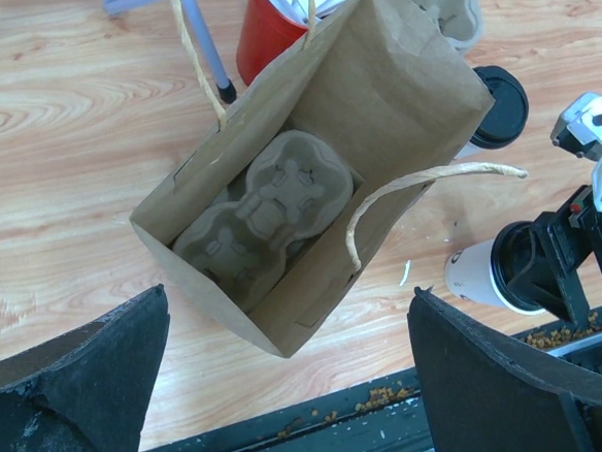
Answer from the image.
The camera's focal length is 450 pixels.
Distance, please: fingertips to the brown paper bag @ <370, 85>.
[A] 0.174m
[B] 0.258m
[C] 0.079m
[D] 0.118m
[B] 0.258m
